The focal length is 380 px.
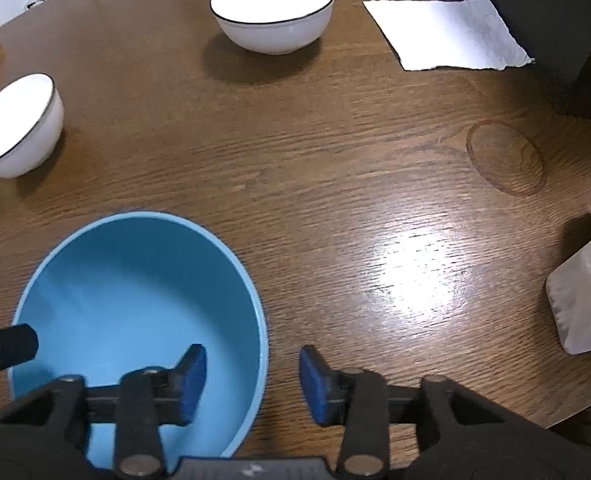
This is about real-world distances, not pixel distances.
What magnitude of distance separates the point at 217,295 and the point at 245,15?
0.288 meters

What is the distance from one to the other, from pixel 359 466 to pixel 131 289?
0.564 ft

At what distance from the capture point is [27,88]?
28.8cm

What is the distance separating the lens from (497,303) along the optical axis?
228 mm

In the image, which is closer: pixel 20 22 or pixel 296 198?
pixel 296 198

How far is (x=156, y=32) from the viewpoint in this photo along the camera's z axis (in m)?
0.378

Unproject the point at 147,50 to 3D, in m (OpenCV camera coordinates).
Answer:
(-0.159, -0.215, 0.363)

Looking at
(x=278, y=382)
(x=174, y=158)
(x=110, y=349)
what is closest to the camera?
(x=110, y=349)

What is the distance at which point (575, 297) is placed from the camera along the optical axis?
19.6 centimetres

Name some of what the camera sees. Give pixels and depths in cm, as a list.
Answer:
- blue bowl [134,295]: 19.3 cm

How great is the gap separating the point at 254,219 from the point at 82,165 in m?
0.174

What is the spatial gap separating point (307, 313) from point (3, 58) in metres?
0.622

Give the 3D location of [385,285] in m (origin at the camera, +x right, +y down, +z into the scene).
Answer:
(0.058, 0.029, 0.238)

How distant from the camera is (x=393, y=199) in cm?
26.4

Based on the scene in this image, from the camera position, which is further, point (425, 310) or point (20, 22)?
point (20, 22)

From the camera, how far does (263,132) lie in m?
0.295

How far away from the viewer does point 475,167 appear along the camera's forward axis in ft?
0.891

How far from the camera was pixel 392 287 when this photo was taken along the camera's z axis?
0.237 m
